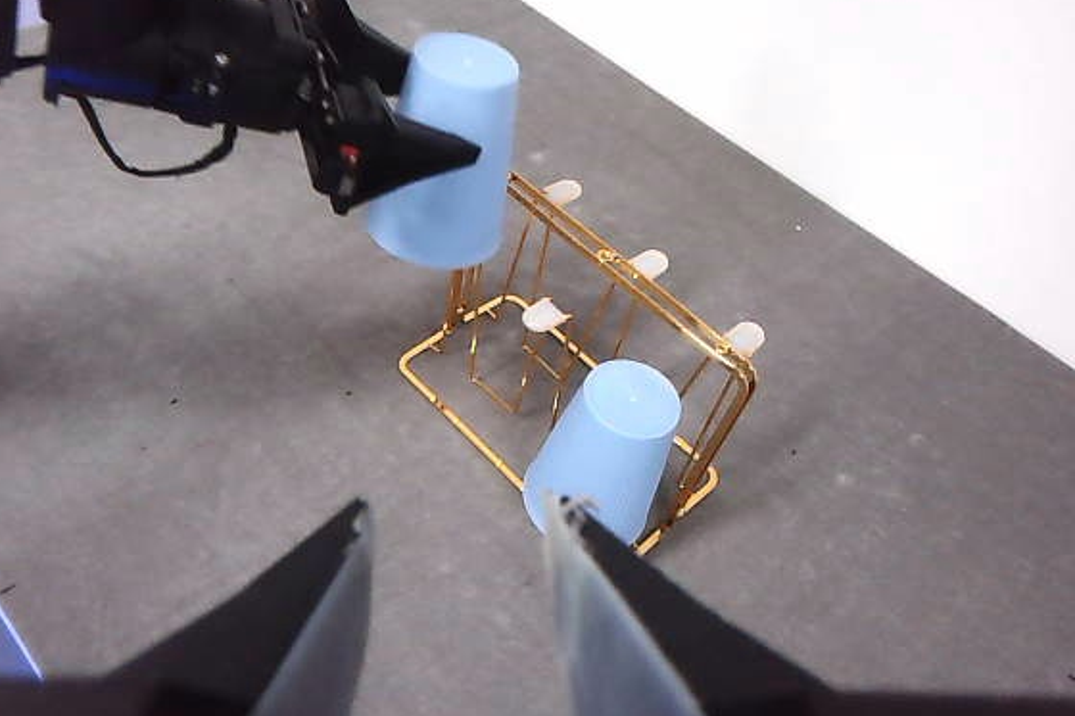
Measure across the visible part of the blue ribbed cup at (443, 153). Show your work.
Physical size ≈ 13.1 cm
Opposite edges: (429, 265), (460, 32)
Size in pixels = √((460 − 429)² + (265 − 32)²) = 235 px
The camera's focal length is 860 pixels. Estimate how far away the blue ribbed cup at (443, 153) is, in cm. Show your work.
Depth = focal length × physical size ÷ size in pixels = 860 × 13.1 ÷ 235 = 47.9 cm
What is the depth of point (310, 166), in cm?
44.4
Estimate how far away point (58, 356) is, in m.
0.618
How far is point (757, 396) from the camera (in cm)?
68.9
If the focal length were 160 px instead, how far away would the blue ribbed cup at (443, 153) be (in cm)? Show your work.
Depth = focal length × physical size ÷ size in pixels = 160 × 13.1 ÷ 235 = 8.9 cm
